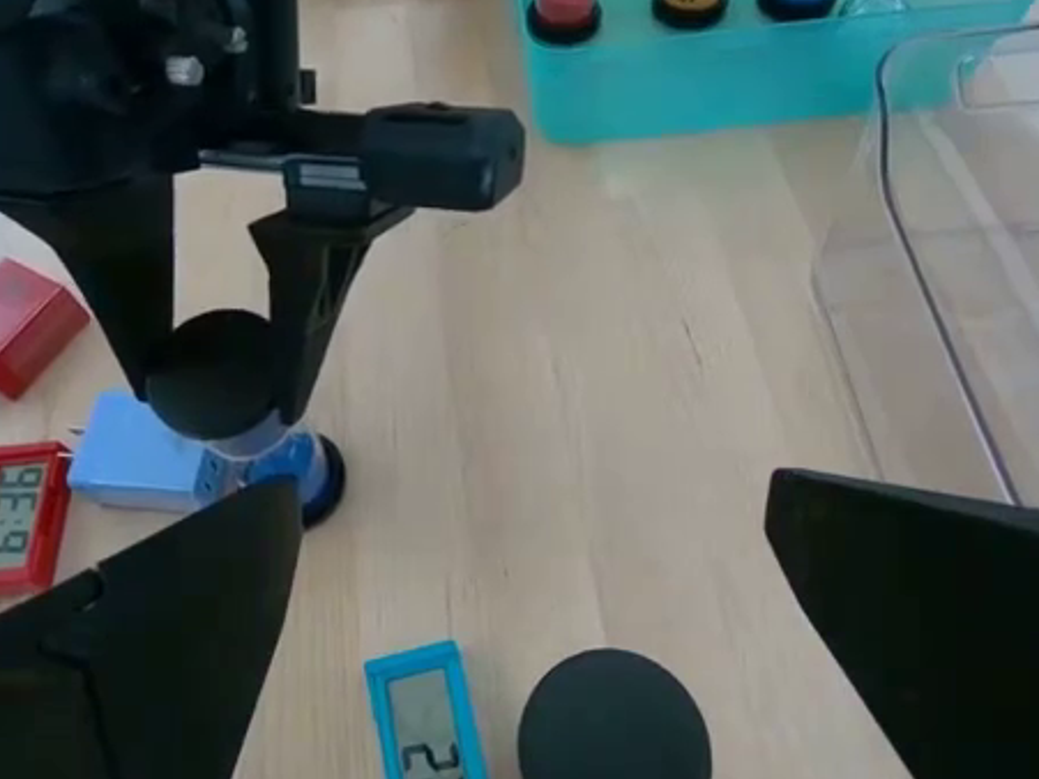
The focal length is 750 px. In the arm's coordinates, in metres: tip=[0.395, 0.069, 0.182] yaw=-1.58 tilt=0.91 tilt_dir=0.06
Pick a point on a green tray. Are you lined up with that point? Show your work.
Green tray: at (756, 72)
Going straight down, the gripper lands at: (549, 702)
Gap right in the picture ≈ 0.122 m
Gap up in the picture ≈ 0.293 m
Picture right, in the arm's axes = (cos(yaw), sin(yaw)) = (cos(-1.58), sin(-1.58)) = (-0.009, -1.000)
Picture up, in the arm's axes = (-sin(yaw), cos(yaw)) = (1.000, -0.009)
Move = gap right * picture right + gap up * picture up = 0.122 * (-0.009, -1.000) + 0.293 * (1.000, -0.009) = (0.292, -0.125) m
Target = tip + move = (0.395, 0.069) + (0.292, -0.125) = (0.687, -0.056) m
Distance to move = sqrt(0.292^2 + (-0.125)^2) = 0.318 m
Lined up (within 0.02 m)? 0.318 >= 0.02, so no
